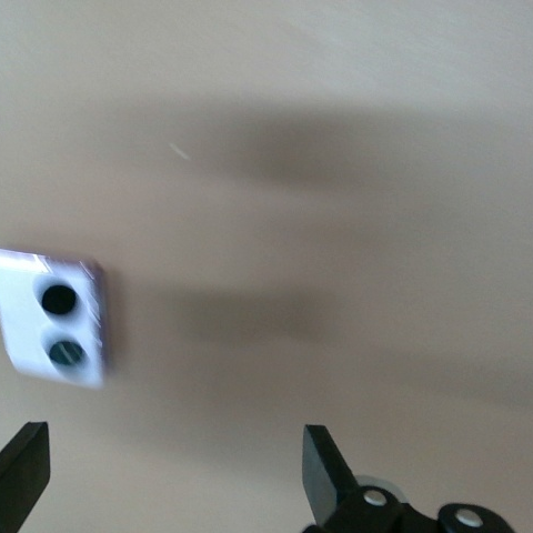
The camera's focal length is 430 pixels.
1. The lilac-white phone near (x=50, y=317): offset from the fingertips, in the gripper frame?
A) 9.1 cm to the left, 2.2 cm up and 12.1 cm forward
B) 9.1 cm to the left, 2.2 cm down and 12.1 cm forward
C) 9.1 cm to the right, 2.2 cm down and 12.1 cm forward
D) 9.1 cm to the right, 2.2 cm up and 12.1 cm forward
A) 9.1 cm to the left, 2.2 cm up and 12.1 cm forward
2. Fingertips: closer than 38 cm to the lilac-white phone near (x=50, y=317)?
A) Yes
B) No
A) Yes
